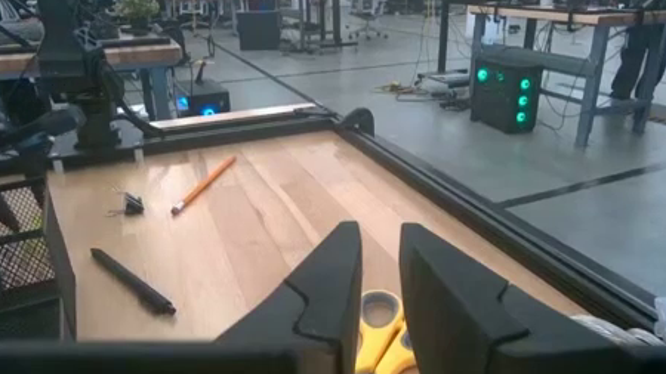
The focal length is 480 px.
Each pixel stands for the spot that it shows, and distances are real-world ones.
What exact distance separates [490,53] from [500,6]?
18.27 inches

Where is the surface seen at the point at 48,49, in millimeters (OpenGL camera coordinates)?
(-372, 180, -626)

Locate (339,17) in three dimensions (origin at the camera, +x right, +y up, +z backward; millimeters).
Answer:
(67, 1685, -4742)

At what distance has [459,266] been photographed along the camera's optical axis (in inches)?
3.22

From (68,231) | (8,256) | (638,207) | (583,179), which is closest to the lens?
(8,256)

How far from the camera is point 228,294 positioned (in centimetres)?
41.1

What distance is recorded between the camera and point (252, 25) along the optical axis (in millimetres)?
4715

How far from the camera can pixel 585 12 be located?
2.702 metres

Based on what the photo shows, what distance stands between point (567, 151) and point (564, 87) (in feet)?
2.754

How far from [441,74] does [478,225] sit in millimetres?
3872

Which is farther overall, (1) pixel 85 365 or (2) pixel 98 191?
(2) pixel 98 191

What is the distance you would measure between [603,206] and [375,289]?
7.862 ft

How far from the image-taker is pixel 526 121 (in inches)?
133.27

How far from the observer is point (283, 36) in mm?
4957

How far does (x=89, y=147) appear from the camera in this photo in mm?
700

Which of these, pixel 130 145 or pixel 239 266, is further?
pixel 130 145

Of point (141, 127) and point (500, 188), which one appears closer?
point (141, 127)

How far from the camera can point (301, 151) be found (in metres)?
0.744

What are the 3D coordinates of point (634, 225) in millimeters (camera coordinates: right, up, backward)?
(1405, -179, -2237)

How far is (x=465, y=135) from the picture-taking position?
3417 millimetres

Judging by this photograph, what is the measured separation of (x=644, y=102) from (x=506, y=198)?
1.732 m

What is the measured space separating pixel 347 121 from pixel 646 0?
3257 millimetres

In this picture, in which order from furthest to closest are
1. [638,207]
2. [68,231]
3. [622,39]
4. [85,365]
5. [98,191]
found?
[622,39], [638,207], [98,191], [68,231], [85,365]
